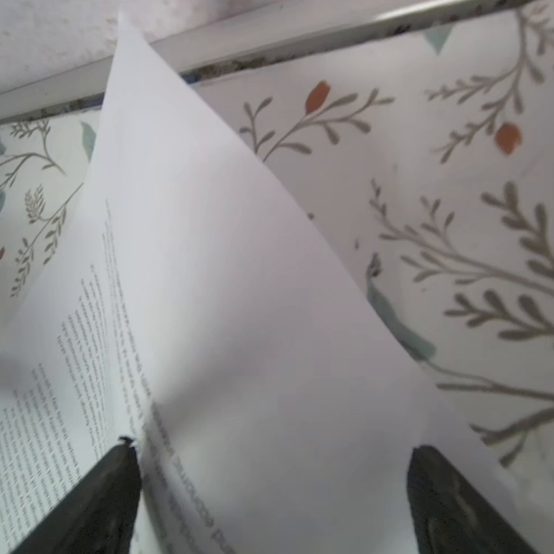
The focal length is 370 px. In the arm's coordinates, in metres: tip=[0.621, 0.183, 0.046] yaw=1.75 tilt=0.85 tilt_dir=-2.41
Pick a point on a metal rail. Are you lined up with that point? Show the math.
Metal rail: at (321, 31)
Where the gripper would land if lowered vertically: (311, 447)
Gap right in the picture ≈ 0.008 m
Gap up in the picture ≈ 0.138 m
Picture right, in the arm's axes = (cos(yaw), sin(yaw)) = (cos(1.75), sin(1.75)) = (-0.178, 0.984)
Picture up, in the arm's axes = (-sin(yaw), cos(yaw)) = (-0.984, -0.178)
Move = gap right * picture right + gap up * picture up = 0.008 * (-0.178, 0.984) + 0.138 * (-0.984, -0.178) = (-0.137, -0.017) m
Target = tip + move = (0.621, 0.183) + (-0.137, -0.017) = (0.484, 0.166) m
Length of the move = sqrt((-0.137)^2 + (-0.017)^2) = 0.138 m
Lined up (within 0.02 m)? 0.138 >= 0.02, so no
